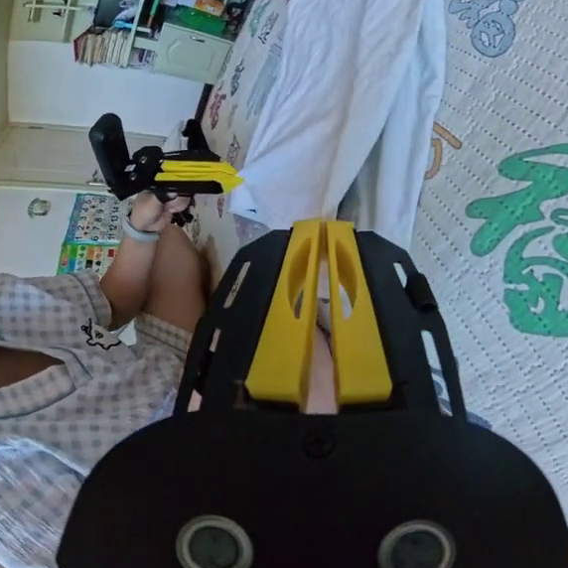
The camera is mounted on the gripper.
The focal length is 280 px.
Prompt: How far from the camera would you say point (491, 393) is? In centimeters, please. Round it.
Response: 15 cm

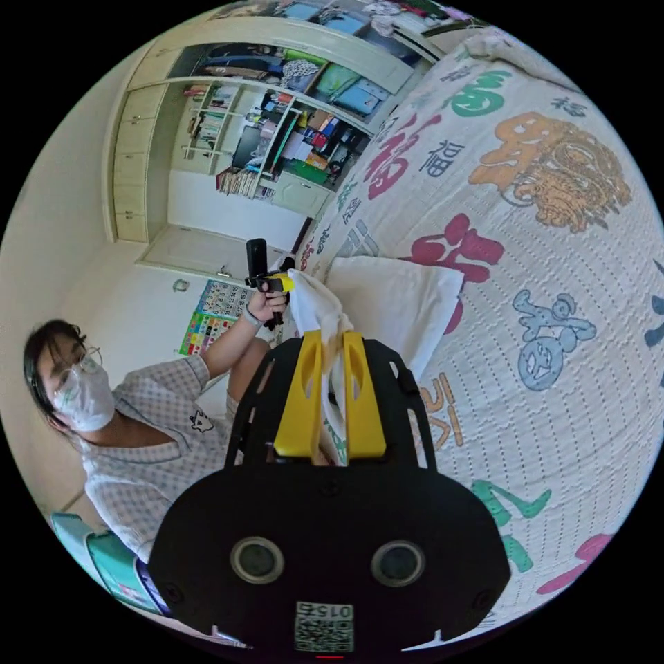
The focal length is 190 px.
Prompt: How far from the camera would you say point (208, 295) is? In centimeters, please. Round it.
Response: 201 cm

